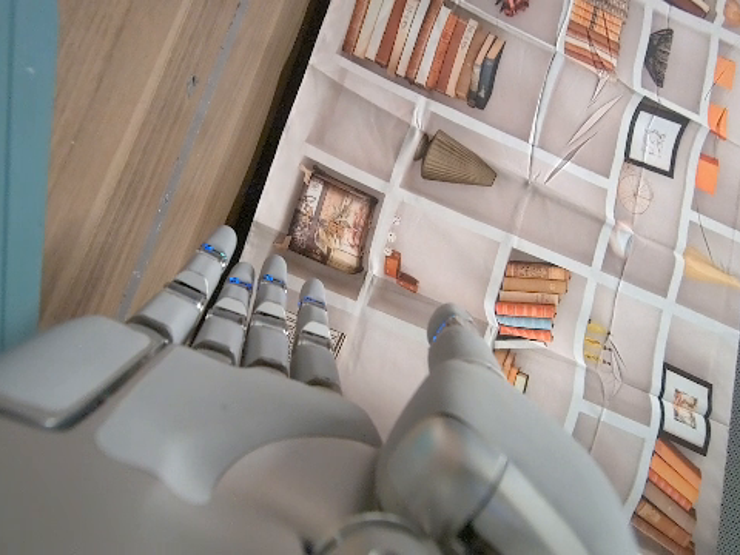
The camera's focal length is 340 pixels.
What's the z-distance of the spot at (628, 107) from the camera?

678 millimetres.

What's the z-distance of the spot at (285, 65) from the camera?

526 millimetres.

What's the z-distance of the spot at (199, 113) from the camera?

282 millimetres.

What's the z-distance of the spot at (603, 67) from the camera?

672 millimetres.

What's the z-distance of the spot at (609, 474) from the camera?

581 millimetres.

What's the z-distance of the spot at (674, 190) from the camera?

682 millimetres.

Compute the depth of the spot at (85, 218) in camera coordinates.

175 millimetres.

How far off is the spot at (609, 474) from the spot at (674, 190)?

460 millimetres.

